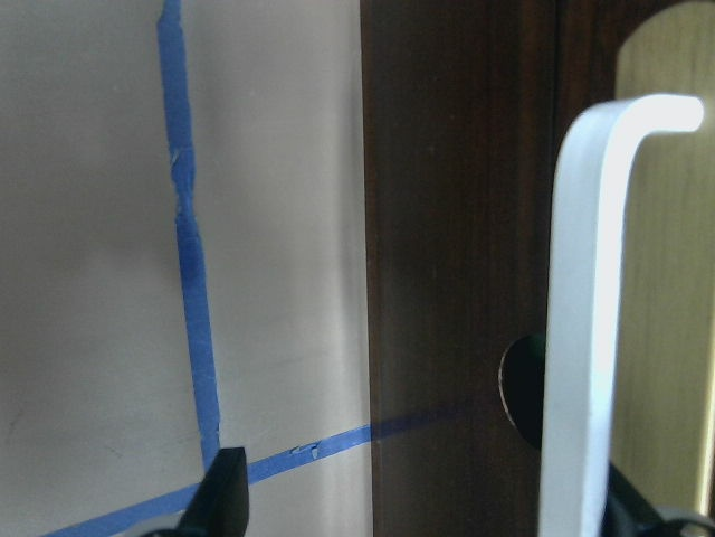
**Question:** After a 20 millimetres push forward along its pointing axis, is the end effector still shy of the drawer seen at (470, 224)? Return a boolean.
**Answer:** true

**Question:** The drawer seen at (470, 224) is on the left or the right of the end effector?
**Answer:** right

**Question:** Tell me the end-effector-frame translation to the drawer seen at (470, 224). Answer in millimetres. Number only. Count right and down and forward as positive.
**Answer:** [+28, -71, +36]

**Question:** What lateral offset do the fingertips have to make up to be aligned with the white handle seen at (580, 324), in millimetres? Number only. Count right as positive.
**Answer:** +37

